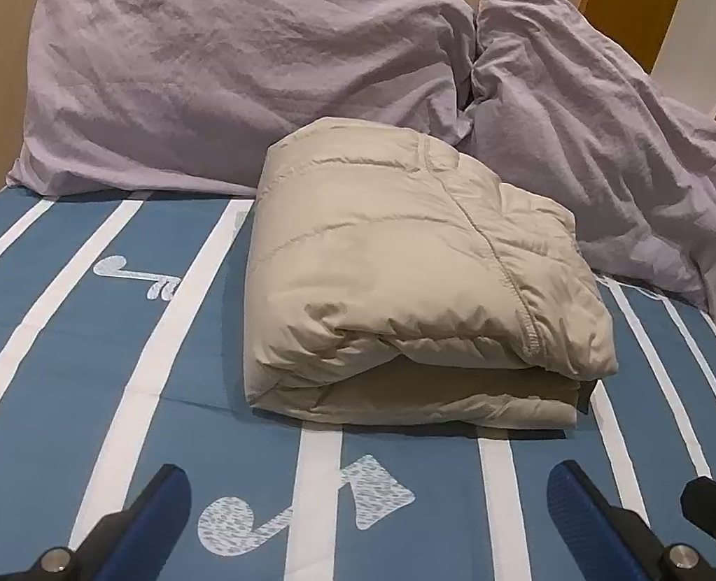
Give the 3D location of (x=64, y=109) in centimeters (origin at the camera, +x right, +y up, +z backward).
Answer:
(-36.0, 23.9, -40.9)

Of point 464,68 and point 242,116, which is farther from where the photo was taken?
point 464,68

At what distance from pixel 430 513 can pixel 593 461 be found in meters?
0.16

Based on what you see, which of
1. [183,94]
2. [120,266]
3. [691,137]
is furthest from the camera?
[691,137]

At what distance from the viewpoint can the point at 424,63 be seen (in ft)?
1.61

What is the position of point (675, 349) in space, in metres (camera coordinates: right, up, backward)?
(0.427, -0.064, -0.462)

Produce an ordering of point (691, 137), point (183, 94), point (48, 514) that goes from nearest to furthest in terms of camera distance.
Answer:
point (48, 514), point (183, 94), point (691, 137)

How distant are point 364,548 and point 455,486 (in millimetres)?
78

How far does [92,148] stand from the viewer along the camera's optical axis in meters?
0.44

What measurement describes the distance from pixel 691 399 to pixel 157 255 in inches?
24.12

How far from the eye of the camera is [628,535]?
66 mm

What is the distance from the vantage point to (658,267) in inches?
21.56

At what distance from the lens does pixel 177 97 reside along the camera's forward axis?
42.6 cm

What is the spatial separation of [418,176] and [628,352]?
1.046 ft

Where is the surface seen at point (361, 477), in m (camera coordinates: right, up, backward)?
(0.002, -0.118, -0.255)

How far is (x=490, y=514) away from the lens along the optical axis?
0.25 meters

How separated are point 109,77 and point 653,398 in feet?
2.34

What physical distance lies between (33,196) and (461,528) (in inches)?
23.79

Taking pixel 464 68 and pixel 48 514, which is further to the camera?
pixel 464 68

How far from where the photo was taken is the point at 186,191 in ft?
1.62

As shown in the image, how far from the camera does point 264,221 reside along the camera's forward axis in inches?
12.55

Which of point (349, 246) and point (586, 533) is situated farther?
point (349, 246)

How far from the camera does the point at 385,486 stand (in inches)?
9.92
